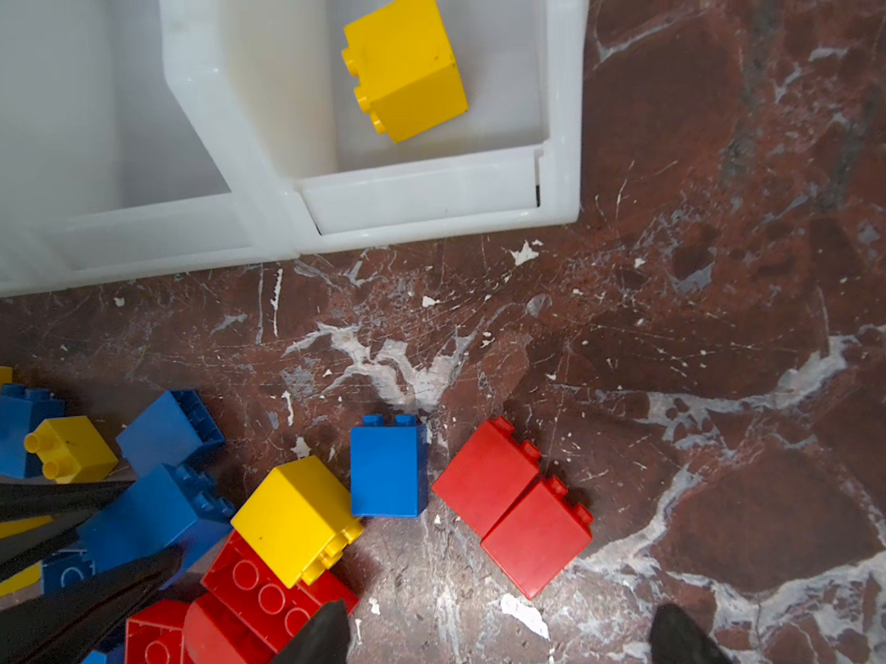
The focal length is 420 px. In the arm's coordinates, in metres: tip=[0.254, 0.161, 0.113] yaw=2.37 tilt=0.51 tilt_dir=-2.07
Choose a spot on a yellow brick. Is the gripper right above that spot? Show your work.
Yellow brick: at (75, 453)
Going straight down, the gripper lands at: (529, 508)
Error right in the picture ≈ -0.228 m
Error up in the picture ≈ 0.017 m
Picture right, in the arm's axes = (cos(yaw), sin(yaw)) = (cos(2.37), sin(2.37)) = (-0.717, 0.697)
Picture up, in the arm's axes = (-sin(yaw), cos(yaw)) = (-0.697, -0.717)
Move = error right × picture right + error up × picture up = -0.228 × (-0.717, 0.697) + 0.017 × (-0.697, -0.717) = (0.152, -0.171) m
Goal = tip + move = (0.254, 0.161) + (0.152, -0.171) = (0.406, -0.010) m
Distance to move = √(0.152² + (-0.171)²) = 0.229 m
Lined up (within 0.02 m)? 0.229 ≥ 0.02, so no
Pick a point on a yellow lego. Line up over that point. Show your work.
Yellow lego: at (398, 56)
Going straight down, the gripper lands at: (529, 508)
Error right in the picture ≈ -0.051 m
Error up in the picture ≈ 0.172 m
Picture right, in the arm's axes = (cos(yaw), sin(yaw)) = (cos(2.37), sin(2.37)) = (-0.717, 0.697)
Picture up, in the arm's axes = (-sin(yaw), cos(yaw)) = (-0.697, -0.717)
Move = error right × picture right + error up × picture up = -0.051 × (-0.717, 0.697) + 0.172 × (-0.697, -0.717) = (-0.083, -0.159) m
Goal = tip + move = (0.254, 0.161) + (-0.083, -0.159) = (0.171, 0.002) m
Distance to move = √((-0.083)² + (-0.159)²) = 0.179 m
Lined up to begin with (within 0.02 m)? 0.179 ≥ 0.02, so no
